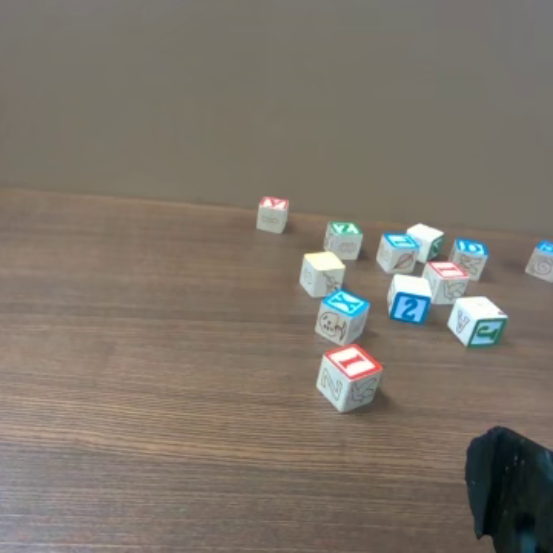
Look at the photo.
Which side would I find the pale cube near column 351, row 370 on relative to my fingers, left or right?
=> Right
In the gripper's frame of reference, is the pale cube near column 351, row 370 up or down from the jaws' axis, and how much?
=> Down 128 mm
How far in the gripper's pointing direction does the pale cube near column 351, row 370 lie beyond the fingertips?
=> 199 mm
